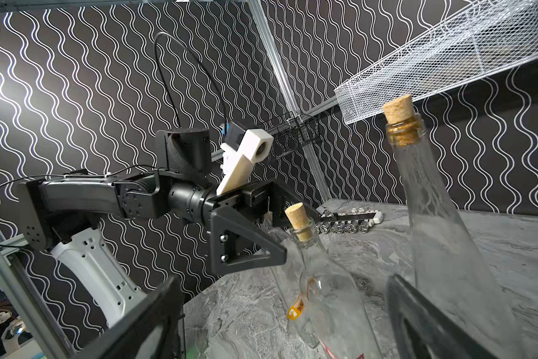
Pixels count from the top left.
(1) Across and up/down, how far is the orange label at 296,309 from where the TCP is pointing, in mm? Use a full sentence.
Solution: Before approaching the orange label at 296,309, the arm must first move 16 millimetres to the right and 275 millimetres down.
(2) Determine the left-right offset of the tall corked bottle at 456,281 from the fingertips. I need it in mm. Use a full sentence.
Solution: Centering the tool tip on the tall corked bottle at 456,281 calls for a sideways translation of 139 millimetres to the right.
(3) how far ahead of the gripper tips is the tall corked bottle at 456,281 along its axis
I need it in mm. Use a full sentence.
Solution: The approach depth from the fingertips to the tall corked bottle at 456,281 is about 53 millimetres.
(4) Going 77 millimetres along the direction the fingers point: short of the orange label at 296,309 still? Answer yes or no.
Solution: yes
